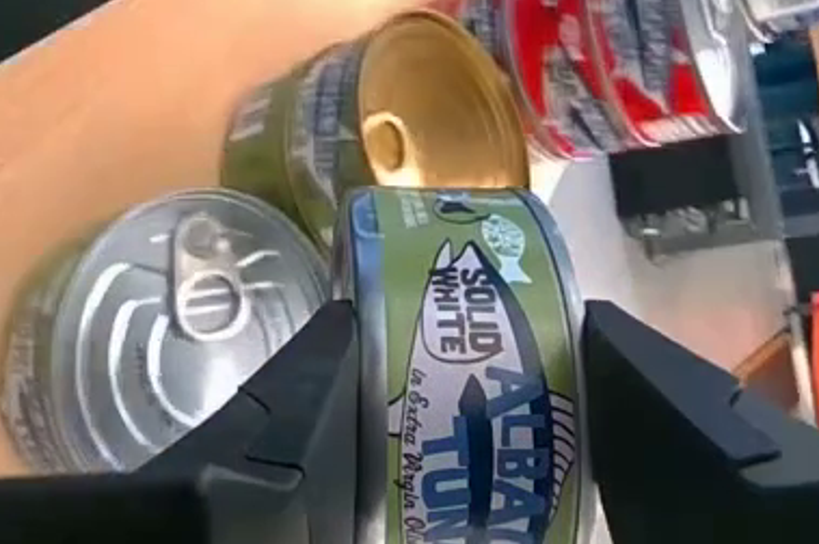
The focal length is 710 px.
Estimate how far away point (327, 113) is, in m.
0.198
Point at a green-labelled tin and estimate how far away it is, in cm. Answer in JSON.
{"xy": [454, 372], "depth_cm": 9.2}
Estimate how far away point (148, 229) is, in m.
0.169
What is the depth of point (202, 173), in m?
0.221
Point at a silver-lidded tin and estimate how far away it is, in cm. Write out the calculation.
Position in the image: (171, 331)
Endpoints: (14, 434), (286, 218)
Size in the image = √((286 − 14)² + (434 − 218)²) = 347 px
Physical size ≈ 8.5 cm
Depth = focal length × physical size / size in the image = 710 × 8.5 / 347 = 17.4 cm
